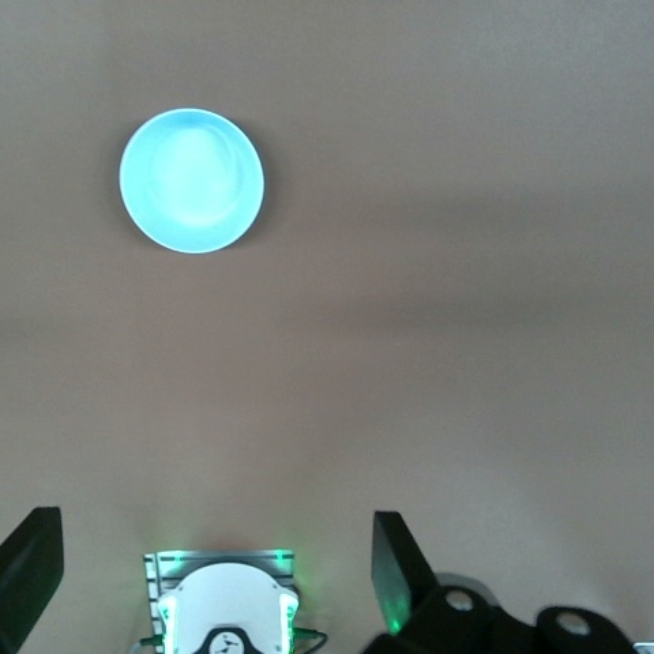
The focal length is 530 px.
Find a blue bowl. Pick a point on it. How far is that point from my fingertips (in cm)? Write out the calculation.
Where the fingertips would meet: at (223, 521), depth: about 16.4 cm
Blue bowl: at (190, 170), depth: about 48.1 cm
Ahead = object depth - fingertip depth = 48.1 - 16.4 = 31.7 cm
Right of the fingertips: about -5.1 cm
Down from the fingertips: about -20.4 cm
Total distance = sqrt(ahead^2 + right^2 + down^2) = sqrt(31.7^2 + (-5.1)^2 + (-20.4)^2) = 38.0 cm
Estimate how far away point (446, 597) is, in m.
0.105
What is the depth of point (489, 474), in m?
0.645
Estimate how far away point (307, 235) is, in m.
0.512
